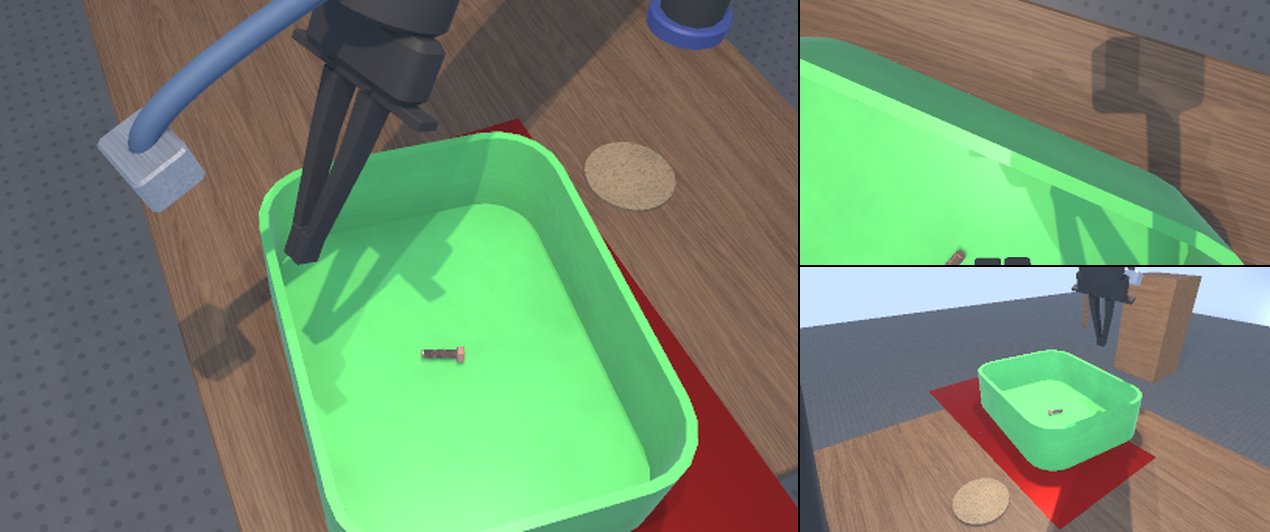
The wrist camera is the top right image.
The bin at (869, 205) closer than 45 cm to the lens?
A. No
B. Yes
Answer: B.
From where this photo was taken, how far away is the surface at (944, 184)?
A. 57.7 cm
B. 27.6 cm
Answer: B.
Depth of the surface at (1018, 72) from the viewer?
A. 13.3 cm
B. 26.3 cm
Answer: B.
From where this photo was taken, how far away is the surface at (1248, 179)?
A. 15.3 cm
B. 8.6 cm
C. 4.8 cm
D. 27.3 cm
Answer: D.
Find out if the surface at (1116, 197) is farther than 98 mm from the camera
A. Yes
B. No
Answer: A.
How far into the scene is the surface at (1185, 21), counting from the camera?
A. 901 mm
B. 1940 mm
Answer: A.
